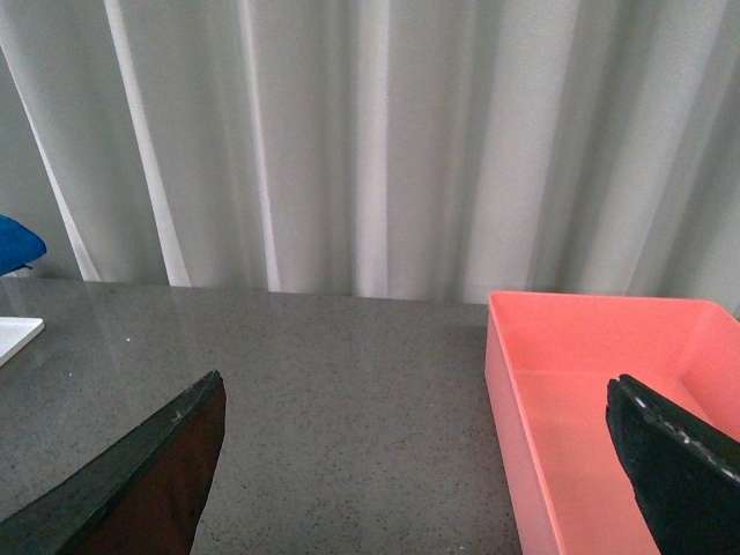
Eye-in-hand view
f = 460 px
(1) Give the depth of pixel <402, 185> relative to the camera.
(A) 109.6 cm
(B) 33.2 cm
(C) 18.3 cm
(D) 60.3 cm
Solution: D
(2) Work out how far pixel <402, 185> is from pixel <87, 513>.
(A) 9.0 cm
(B) 30.8 cm
(C) 16.6 cm
(D) 57.0 cm
Solution: D
(3) how far away is pixel <216, 29> from the camera in this shot
(A) 28.5 cm
(B) 56.8 cm
(C) 40.2 cm
(D) 80.1 cm
Solution: B
(4) What is the distance between the camera and pixel <331, 32>?
(A) 31.3 cm
(B) 97.5 cm
(C) 55.3 cm
Solution: C
(5) distance camera pixel <171, 214>
(A) 46.3 cm
(B) 65.9 cm
Solution: B
(6) For this image, determine the depth of pixel <435, 148>.
(A) 226.9 cm
(B) 59.4 cm
(C) 116.1 cm
(D) 30.4 cm
Solution: B
(7) So how far away from us is pixel <215, 229> in this picture?
(A) 70.0 cm
(B) 41.9 cm
(C) 117.0 cm
Solution: A
